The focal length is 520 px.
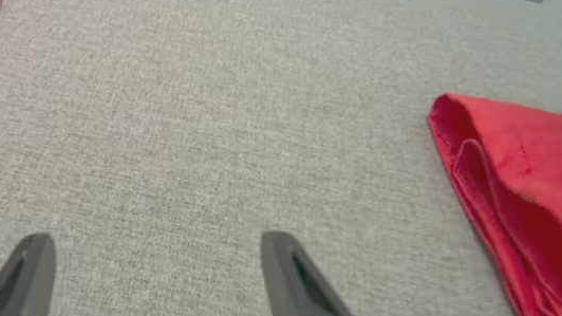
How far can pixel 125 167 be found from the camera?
18.8 centimetres

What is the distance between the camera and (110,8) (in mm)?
276

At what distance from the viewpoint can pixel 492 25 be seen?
0.37 meters

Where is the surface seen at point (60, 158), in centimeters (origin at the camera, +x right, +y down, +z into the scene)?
(-8.2, -0.1, 18.4)

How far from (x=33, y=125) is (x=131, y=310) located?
92 mm

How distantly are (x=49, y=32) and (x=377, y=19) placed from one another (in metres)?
0.19

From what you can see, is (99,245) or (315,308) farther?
(99,245)

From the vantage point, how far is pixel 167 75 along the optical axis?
0.777ft

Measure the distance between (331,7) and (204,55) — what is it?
0.366ft

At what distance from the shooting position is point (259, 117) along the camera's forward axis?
229 mm

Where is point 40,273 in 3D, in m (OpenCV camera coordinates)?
(-0.042, 0.020, 0.084)

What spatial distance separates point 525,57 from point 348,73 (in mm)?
128

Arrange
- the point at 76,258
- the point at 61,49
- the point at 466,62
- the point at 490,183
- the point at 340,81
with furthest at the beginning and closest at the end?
the point at 466,62, the point at 340,81, the point at 61,49, the point at 490,183, the point at 76,258

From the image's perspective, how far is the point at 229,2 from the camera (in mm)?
312

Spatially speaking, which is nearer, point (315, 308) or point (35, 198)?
point (315, 308)

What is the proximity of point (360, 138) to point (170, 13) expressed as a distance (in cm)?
12.9

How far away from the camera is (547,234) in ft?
0.62

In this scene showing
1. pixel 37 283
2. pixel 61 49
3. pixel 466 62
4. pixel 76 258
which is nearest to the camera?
pixel 37 283

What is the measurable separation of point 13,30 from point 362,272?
19.7cm

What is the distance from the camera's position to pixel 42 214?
16.4cm

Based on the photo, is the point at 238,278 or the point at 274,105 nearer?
the point at 238,278

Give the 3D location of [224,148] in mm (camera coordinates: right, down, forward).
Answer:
(-23, -4, 209)

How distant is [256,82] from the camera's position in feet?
0.82
